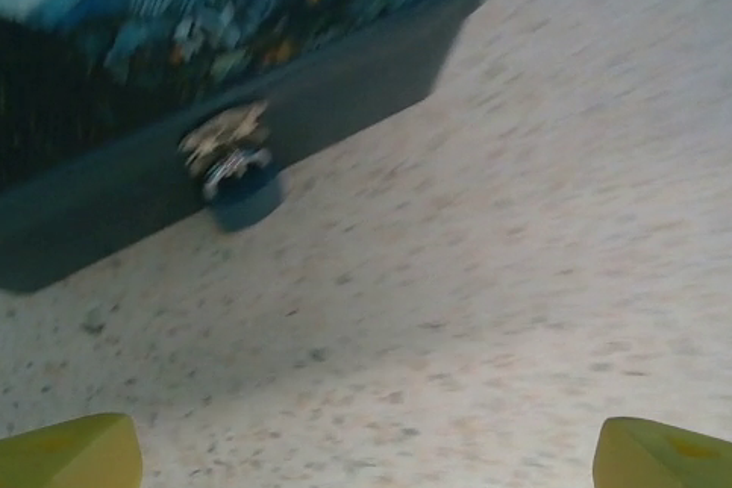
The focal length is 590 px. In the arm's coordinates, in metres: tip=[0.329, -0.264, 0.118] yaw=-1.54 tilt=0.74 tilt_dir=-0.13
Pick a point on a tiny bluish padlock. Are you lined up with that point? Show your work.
Tiny bluish padlock: pixel (244, 193)
Going straight down, the gripper lands at: (321, 417)
Offset right in the image ≈ -0.026 m
Offset up in the image ≈ 0.065 m
Image right, in the arm's axes = (cos(yaw), sin(yaw)) = (cos(-1.54), sin(-1.54)) = (0.031, -1.000)
Image up, in the arm's axes = (-sin(yaw), cos(yaw)) = (1.000, 0.031)
Move = offset right × image right + offset up × image up = -0.026 × (0.031, -1.000) + 0.065 × (1.000, 0.031) = (0.064, 0.028) m
New position = tip + move = (0.329, -0.264) + (0.064, 0.028) = (0.393, -0.236) m
Distance to move = √(0.064² + 0.028²) = 0.070 m
Lined up (within 0.02 m)? 0.070 ≥ 0.02, so no
